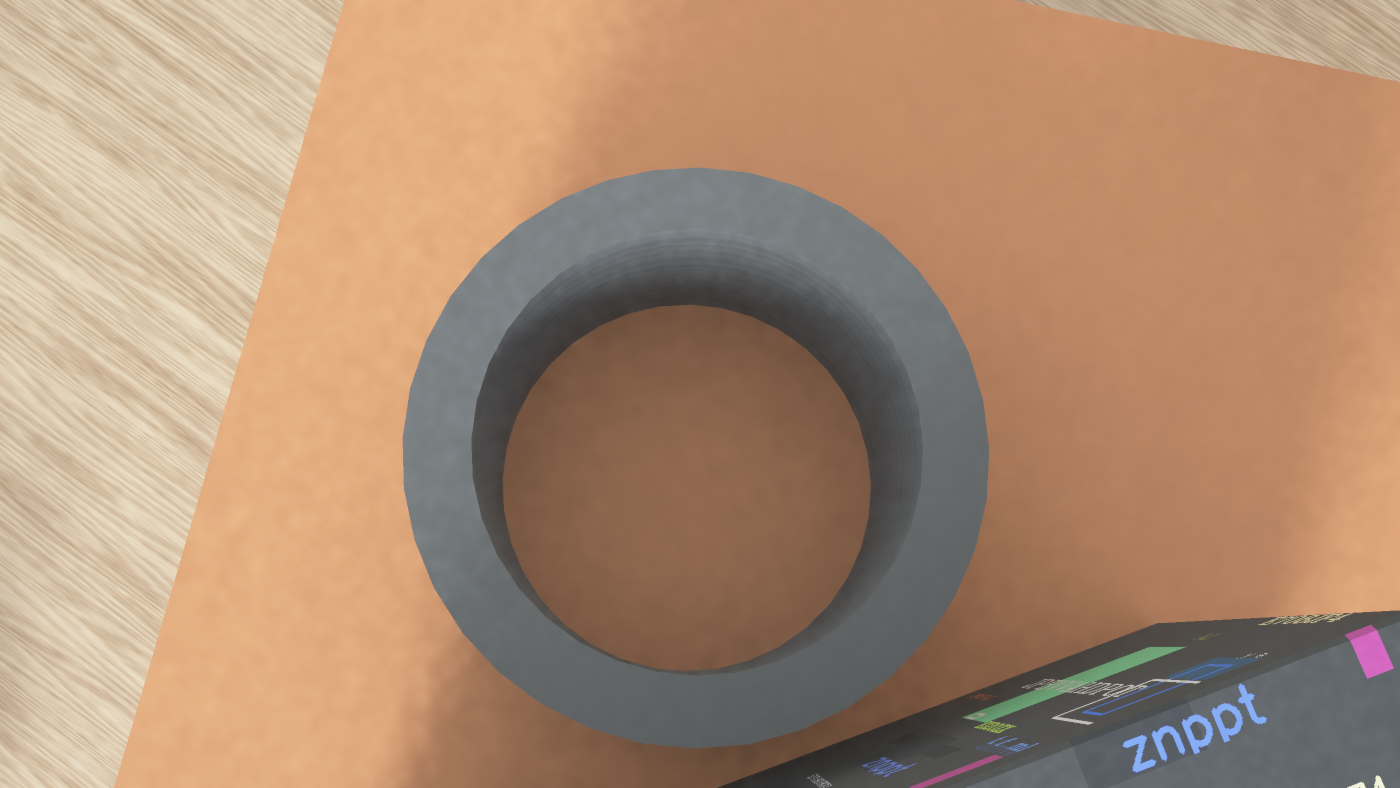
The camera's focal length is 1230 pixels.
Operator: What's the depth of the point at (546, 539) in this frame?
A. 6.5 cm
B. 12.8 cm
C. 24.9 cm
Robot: C. 24.9 cm
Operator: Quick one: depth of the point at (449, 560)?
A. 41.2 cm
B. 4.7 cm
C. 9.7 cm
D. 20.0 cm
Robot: D. 20.0 cm
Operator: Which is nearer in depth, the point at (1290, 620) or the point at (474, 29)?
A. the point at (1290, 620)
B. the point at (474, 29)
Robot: A. the point at (1290, 620)
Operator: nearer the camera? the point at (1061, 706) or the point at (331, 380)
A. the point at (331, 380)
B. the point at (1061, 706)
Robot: B. the point at (1061, 706)
